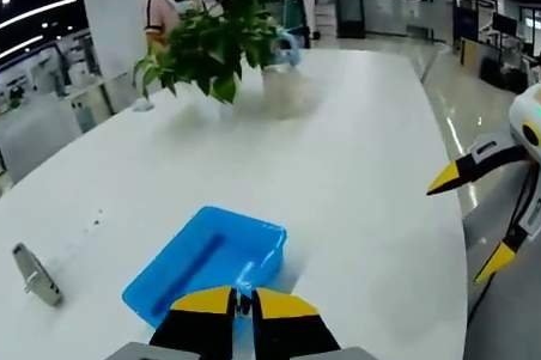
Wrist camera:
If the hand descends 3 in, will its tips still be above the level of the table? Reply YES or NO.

YES

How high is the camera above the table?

10.8 in

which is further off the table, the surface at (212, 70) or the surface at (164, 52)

the surface at (164, 52)

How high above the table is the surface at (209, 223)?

1.3 in

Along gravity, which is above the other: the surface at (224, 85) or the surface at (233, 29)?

the surface at (233, 29)

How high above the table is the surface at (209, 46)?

8.4 in

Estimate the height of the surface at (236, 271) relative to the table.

0.0 in

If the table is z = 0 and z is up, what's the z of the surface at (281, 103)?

1.4 in

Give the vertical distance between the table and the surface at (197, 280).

0.0 in

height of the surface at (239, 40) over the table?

8.3 in

